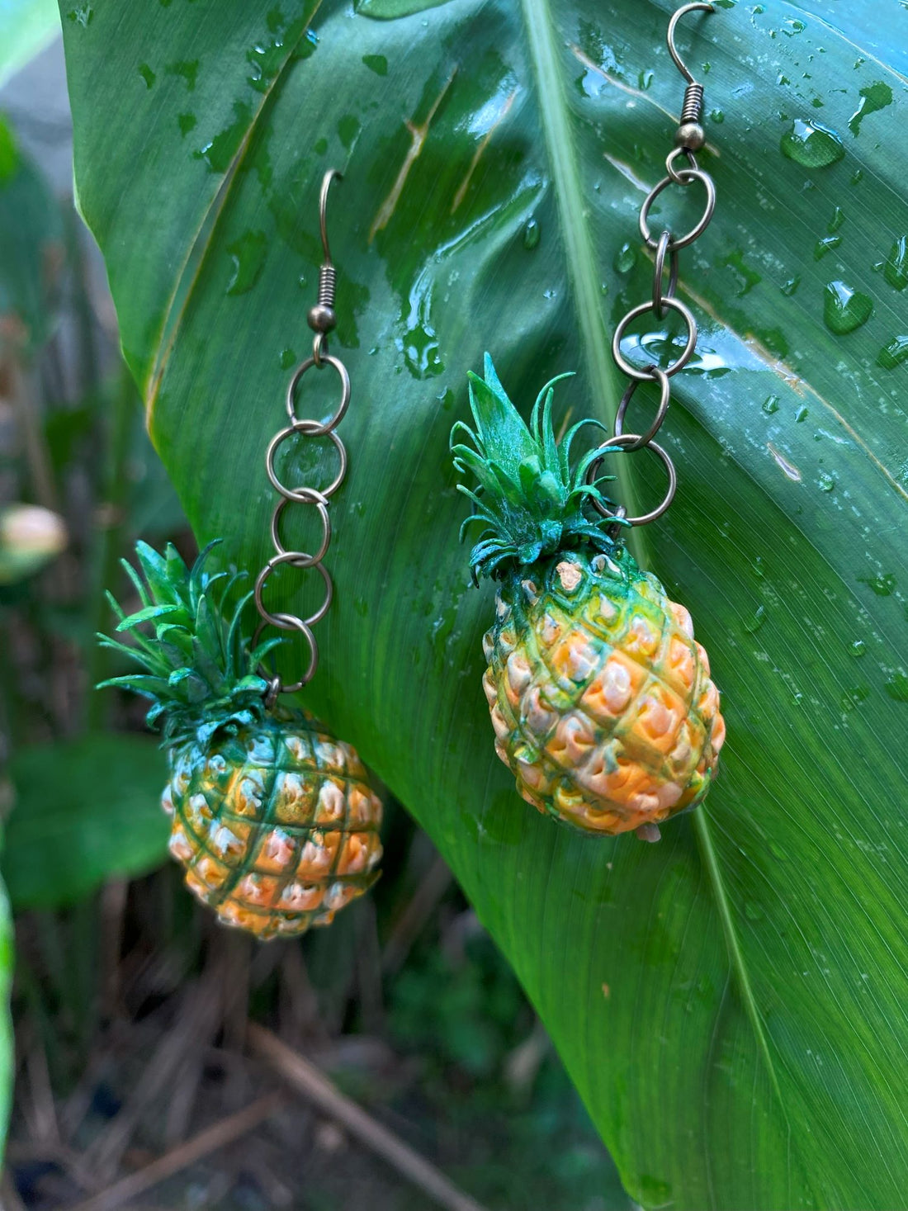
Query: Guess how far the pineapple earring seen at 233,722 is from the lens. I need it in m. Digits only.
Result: 0.107
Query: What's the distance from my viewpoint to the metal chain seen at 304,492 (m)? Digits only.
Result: 0.113
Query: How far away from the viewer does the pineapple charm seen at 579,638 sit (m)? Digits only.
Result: 0.091
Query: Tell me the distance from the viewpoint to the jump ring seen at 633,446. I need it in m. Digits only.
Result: 0.105
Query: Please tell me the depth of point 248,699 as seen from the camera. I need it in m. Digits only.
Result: 0.109
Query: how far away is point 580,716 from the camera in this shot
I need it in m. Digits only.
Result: 0.090
